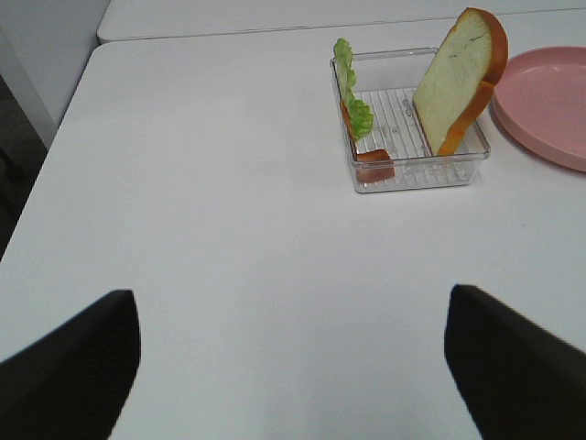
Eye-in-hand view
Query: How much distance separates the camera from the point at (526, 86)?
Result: 562 mm.
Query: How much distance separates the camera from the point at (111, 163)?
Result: 516 mm.
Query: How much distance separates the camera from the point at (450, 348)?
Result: 118 mm.
